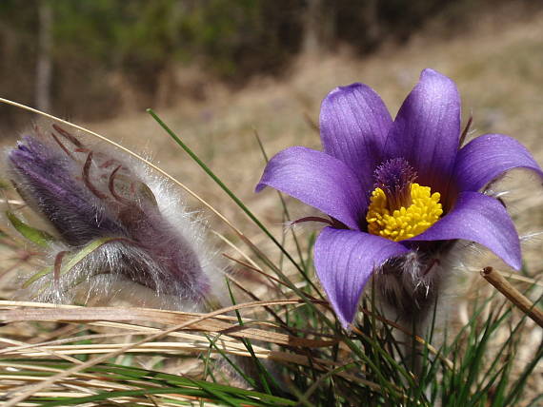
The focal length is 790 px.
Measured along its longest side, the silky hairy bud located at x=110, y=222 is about five centimetres.
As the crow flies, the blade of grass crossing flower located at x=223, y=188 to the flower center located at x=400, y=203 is four centimetres.
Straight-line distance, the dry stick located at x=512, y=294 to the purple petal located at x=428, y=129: four centimetres.
